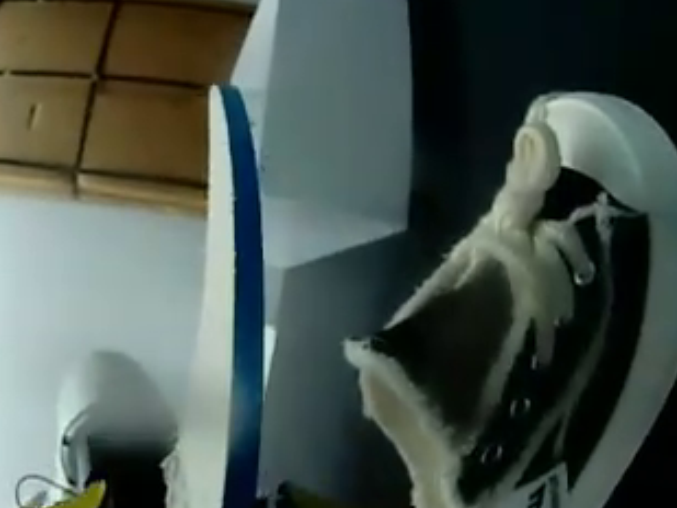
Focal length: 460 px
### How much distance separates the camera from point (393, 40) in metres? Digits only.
0.43

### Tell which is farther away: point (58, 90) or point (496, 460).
point (58, 90)

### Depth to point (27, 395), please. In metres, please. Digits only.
1.24

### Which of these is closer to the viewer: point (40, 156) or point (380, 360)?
point (380, 360)

